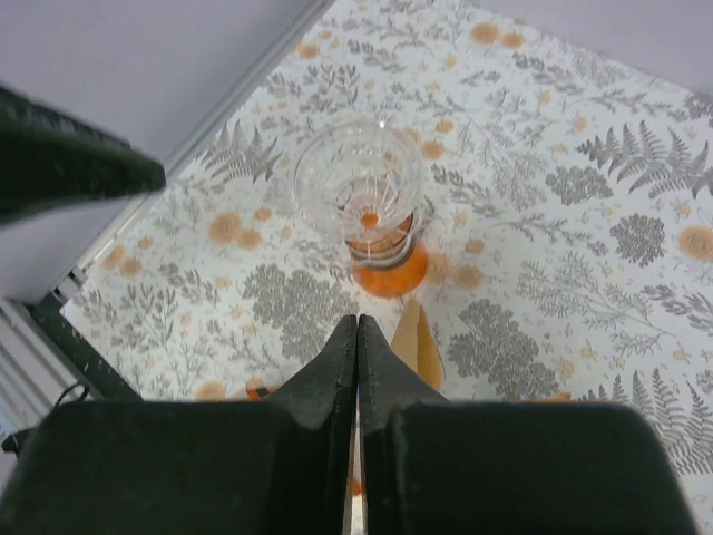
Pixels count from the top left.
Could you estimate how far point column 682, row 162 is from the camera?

As far as I can tell, point column 682, row 162 is 50.3 centimeters from the camera.

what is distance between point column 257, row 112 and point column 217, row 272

The straight-line distance between point column 257, row 112 and point column 217, row 272 is 24.9 centimeters.

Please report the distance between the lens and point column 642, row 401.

The z-distance from the camera to point column 642, row 401 is 43.3 centimeters.

